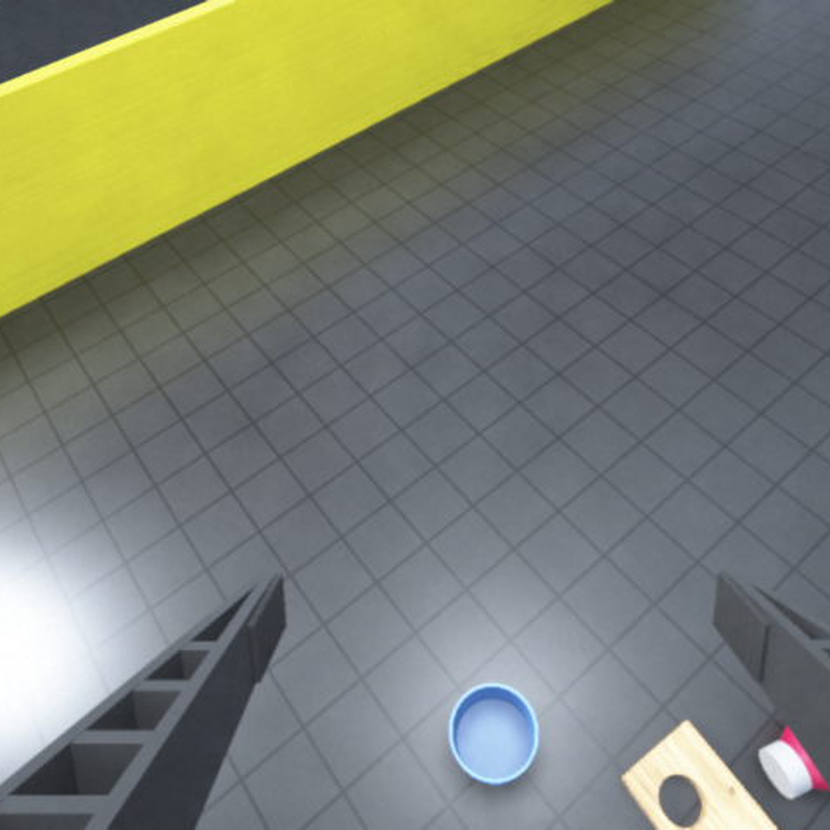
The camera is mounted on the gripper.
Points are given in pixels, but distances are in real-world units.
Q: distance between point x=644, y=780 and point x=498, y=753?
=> About 0.098 m.
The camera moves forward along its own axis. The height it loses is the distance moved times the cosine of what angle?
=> About 34°.
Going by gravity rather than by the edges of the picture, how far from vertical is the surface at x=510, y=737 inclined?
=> About 90°.
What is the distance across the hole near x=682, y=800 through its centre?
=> About 0.031 m.
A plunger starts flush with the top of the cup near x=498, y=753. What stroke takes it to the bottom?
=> About 0.050 m.
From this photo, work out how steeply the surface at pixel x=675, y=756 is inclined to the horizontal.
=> About 0°.
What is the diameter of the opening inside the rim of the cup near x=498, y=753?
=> About 0.053 m.
